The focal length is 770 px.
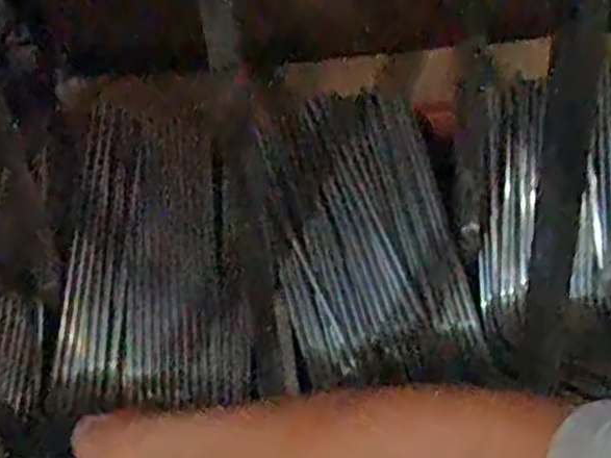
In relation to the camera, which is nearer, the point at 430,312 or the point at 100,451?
the point at 100,451

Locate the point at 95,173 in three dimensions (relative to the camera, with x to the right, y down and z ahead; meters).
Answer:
(-0.280, -0.074, 1.029)

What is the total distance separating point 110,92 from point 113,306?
0.932ft

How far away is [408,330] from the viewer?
1.04 meters

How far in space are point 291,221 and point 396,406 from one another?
2.213ft

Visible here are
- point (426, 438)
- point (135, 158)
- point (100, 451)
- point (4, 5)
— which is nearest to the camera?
point (426, 438)

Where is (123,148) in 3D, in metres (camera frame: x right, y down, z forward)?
(-0.241, -0.107, 1.019)

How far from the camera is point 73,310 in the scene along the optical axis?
3.357ft

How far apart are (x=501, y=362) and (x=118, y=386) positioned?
0.52 m

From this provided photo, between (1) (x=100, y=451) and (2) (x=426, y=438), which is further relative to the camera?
(1) (x=100, y=451)

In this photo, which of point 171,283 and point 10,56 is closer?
point 10,56

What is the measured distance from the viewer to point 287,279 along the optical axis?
3.445 ft

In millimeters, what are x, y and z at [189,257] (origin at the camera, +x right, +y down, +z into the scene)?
(-158, 39, 1056)

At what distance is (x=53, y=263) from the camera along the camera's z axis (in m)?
1.03

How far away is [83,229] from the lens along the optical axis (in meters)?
1.04

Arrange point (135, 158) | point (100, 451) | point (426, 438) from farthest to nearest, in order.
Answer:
point (135, 158) > point (100, 451) > point (426, 438)

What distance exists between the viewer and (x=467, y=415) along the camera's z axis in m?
0.39

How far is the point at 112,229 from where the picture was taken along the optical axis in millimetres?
1048

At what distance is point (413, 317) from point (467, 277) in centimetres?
11.1

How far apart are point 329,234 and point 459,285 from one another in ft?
0.65

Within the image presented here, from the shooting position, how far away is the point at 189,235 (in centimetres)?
105.2

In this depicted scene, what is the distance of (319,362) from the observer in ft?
3.44

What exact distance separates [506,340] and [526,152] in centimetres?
25.6
